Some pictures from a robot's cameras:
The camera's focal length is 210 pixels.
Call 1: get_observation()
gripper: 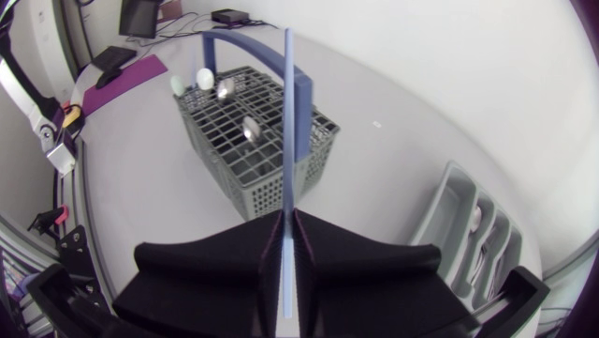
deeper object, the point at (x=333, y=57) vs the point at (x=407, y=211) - the point at (x=333, y=57)
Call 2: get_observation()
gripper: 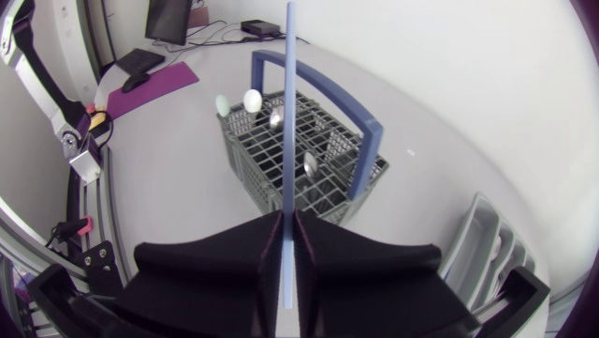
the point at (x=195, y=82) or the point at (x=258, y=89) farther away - the point at (x=195, y=82)
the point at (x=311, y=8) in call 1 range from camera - 70.7 cm
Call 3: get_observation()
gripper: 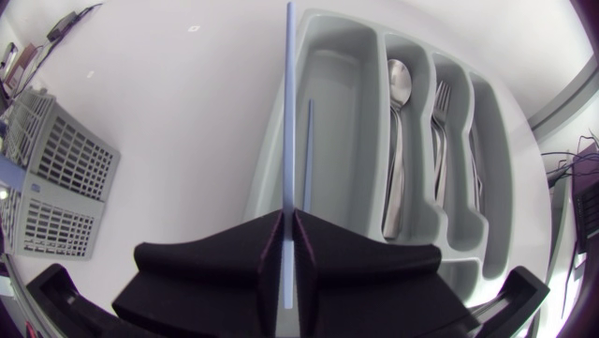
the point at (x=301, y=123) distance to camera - 20.9 cm
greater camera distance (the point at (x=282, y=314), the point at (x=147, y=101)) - the point at (x=147, y=101)
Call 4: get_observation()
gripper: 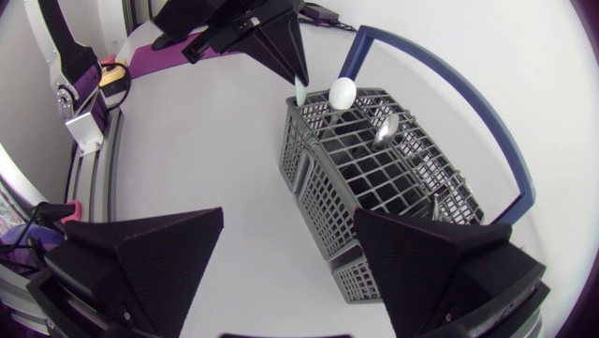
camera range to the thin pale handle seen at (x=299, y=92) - 19.9 cm
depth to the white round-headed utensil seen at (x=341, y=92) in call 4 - 20.2 cm
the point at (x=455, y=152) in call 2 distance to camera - 47.3 cm
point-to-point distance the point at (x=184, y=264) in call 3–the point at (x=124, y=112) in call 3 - 27.4 cm
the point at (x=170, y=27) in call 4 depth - 10.0 cm
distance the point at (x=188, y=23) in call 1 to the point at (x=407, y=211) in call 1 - 136.5 cm
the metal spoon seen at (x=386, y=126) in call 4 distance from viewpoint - 16.7 cm
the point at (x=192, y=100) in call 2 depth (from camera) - 54.0 cm
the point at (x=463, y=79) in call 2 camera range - 45.7 cm
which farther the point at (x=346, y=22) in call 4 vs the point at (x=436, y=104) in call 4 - the point at (x=346, y=22) in call 4
